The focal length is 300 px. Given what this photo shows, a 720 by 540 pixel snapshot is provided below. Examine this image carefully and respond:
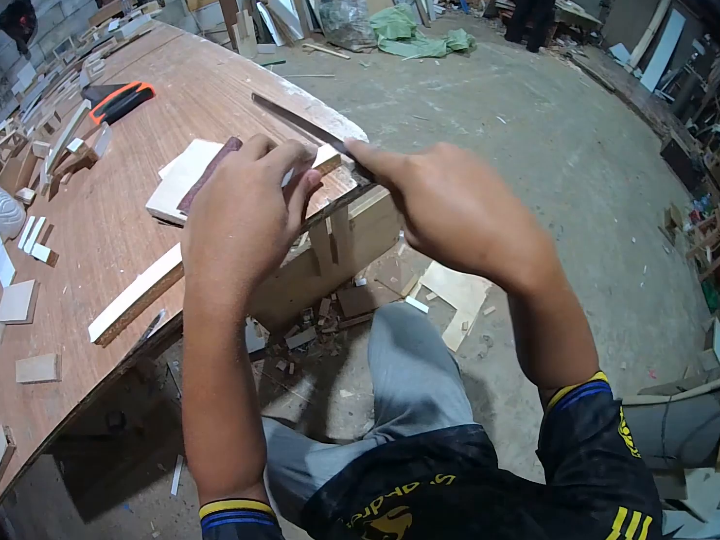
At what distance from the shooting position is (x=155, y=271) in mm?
203

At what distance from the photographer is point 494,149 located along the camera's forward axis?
1.395 m

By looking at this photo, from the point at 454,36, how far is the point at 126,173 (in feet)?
8.760

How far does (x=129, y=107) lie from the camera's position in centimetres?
34.5

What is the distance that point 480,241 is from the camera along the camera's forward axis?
6.42 inches

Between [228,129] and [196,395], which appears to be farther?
[228,129]

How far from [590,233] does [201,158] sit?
5.443 feet

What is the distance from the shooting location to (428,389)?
548mm

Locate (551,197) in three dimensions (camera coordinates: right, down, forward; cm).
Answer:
(98.8, -38.4, 128.3)

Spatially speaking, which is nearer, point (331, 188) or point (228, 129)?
point (331, 188)

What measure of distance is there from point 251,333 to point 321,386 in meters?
0.280

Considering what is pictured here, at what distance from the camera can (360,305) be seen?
0.984 metres

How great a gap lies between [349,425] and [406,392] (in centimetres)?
38.5

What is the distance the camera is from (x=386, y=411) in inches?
22.47

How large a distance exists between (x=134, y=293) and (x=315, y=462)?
1.676 ft

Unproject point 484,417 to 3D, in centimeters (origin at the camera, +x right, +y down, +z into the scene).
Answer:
(42.4, 49.0, 85.8)

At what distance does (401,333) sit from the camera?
2.060 feet

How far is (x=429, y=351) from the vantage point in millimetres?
605

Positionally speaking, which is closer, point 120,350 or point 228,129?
point 120,350

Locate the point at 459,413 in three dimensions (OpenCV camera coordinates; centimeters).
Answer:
(20.2, 28.5, 52.9)

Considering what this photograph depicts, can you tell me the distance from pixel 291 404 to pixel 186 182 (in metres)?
0.809
